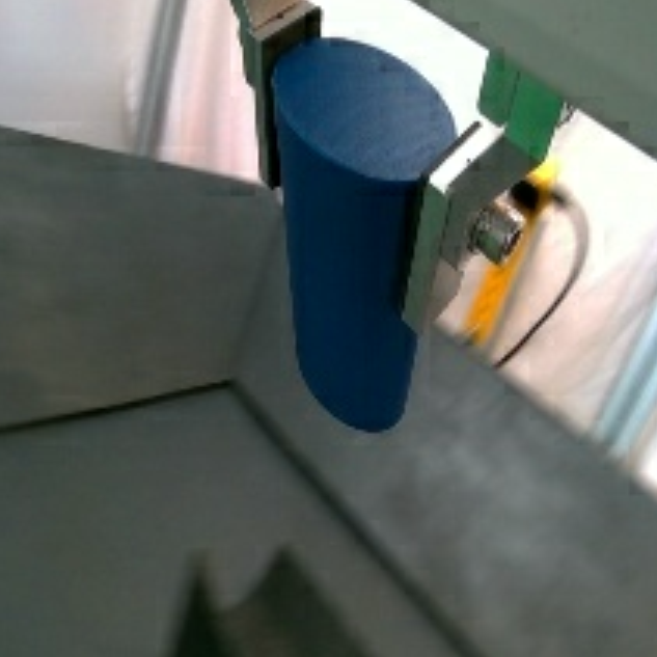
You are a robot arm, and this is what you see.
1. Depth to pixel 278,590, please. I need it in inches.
About 15.0 inches
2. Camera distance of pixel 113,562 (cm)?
About 36.4 centimeters
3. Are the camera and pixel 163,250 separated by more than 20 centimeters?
Yes
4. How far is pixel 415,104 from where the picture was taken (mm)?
About 128 millimeters
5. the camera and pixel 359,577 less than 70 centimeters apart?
Yes
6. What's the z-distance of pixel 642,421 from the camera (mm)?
About 524 millimeters
